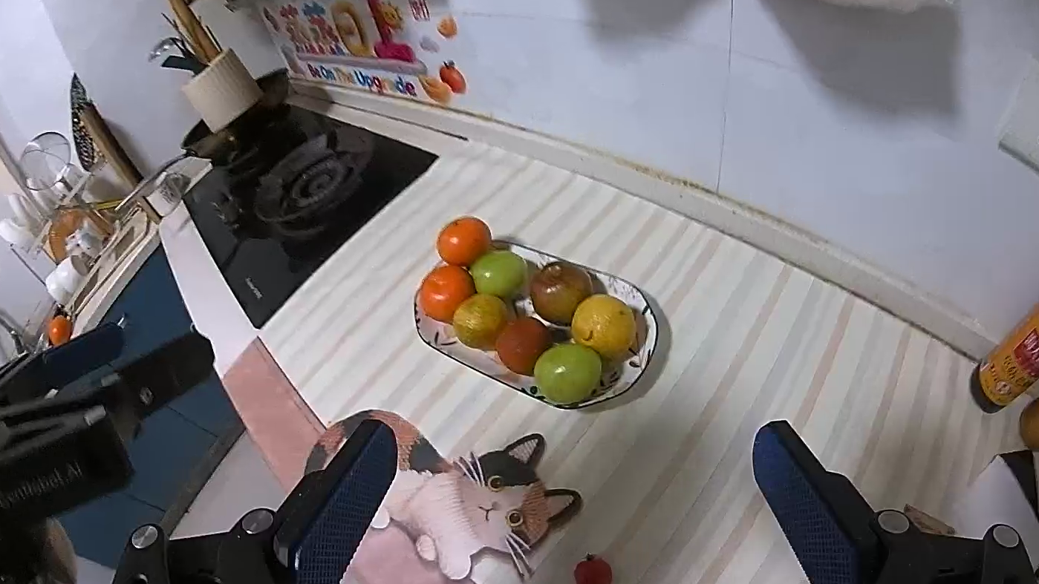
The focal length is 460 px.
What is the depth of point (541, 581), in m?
0.344
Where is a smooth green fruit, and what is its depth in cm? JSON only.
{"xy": [566, 369], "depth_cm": 39.7}
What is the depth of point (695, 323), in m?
0.478
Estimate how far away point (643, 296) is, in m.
0.472
